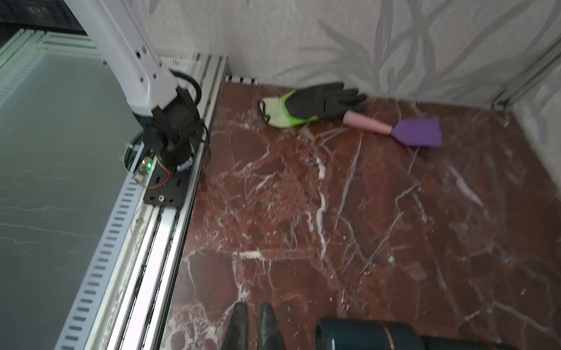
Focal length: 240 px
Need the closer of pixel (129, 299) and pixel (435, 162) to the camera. pixel (129, 299)
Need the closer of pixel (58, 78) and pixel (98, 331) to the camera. pixel (98, 331)
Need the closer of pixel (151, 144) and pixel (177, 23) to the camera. pixel (151, 144)
